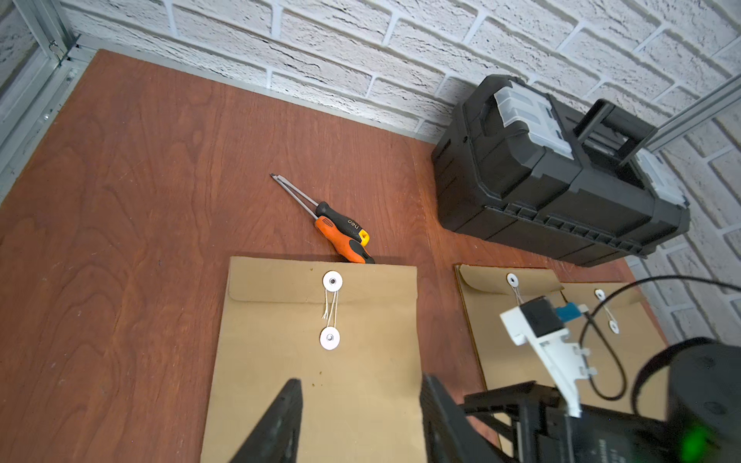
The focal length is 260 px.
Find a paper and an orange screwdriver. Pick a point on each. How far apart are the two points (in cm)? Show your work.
Paper: pixel (361, 423), depth: about 29.1 cm
Orange screwdriver: pixel (351, 249), depth: about 35.3 cm
Difference in the image plane: about 18.0 cm
Depth difference = 35.3 - 29.1 = 6.2 cm
Distance = sqrt(difference in the image plane^2 + depth difference^2) = sqrt(18.0^2 + 6.2^2) = 19.0 cm
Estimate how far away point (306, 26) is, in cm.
41.1
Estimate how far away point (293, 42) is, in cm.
43.0
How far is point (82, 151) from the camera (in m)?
0.32
